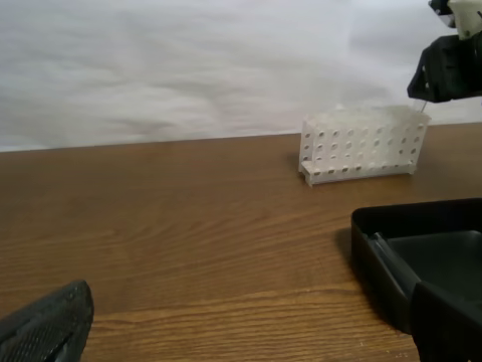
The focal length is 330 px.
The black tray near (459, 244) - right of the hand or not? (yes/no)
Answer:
Yes
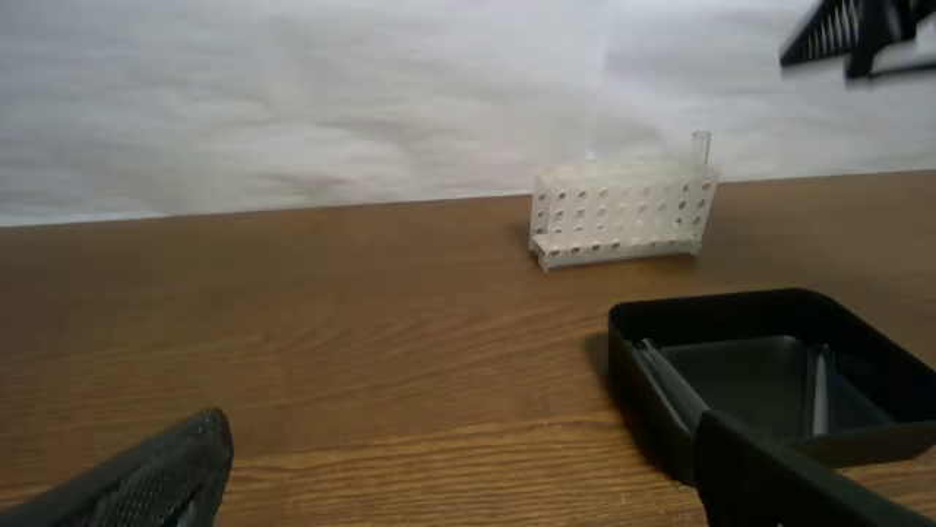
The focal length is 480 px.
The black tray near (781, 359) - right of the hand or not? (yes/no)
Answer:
Yes
